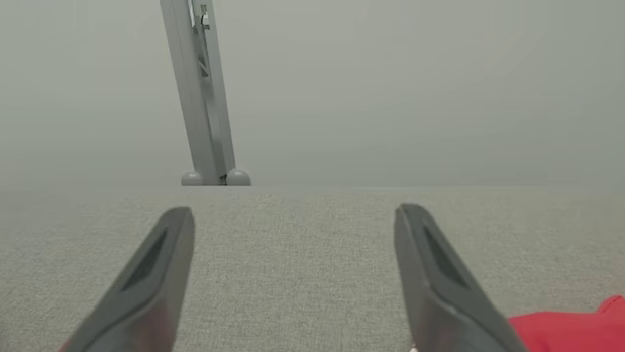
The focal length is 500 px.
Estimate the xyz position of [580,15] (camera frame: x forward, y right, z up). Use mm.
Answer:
(655, 346, 208)

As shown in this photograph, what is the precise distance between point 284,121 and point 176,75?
180 mm

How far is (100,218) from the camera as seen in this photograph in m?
0.453

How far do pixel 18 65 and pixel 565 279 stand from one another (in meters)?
0.810

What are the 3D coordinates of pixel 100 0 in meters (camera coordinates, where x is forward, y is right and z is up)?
(0.710, -0.312, 0.258)

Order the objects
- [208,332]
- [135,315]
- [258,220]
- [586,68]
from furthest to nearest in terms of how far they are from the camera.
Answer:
[586,68], [258,220], [208,332], [135,315]

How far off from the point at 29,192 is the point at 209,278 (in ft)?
0.932

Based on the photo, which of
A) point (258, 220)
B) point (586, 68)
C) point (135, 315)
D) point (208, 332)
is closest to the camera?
point (135, 315)

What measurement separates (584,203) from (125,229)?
0.411 meters

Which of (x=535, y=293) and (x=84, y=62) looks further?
(x=84, y=62)

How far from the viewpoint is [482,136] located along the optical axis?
2.432 feet

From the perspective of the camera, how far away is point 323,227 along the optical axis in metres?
0.424

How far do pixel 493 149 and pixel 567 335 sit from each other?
1.688ft

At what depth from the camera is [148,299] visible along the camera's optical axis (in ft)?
0.267

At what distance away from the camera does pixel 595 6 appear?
648mm

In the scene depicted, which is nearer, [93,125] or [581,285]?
[581,285]

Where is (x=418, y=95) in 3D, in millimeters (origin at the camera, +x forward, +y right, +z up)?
(726, 152, 117)

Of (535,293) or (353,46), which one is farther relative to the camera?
(353,46)

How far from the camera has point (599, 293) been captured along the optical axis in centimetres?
34.1

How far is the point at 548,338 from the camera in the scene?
26.7 centimetres

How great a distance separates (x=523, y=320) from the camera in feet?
0.919

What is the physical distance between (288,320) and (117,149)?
60.1cm

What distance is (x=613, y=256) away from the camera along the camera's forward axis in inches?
14.96
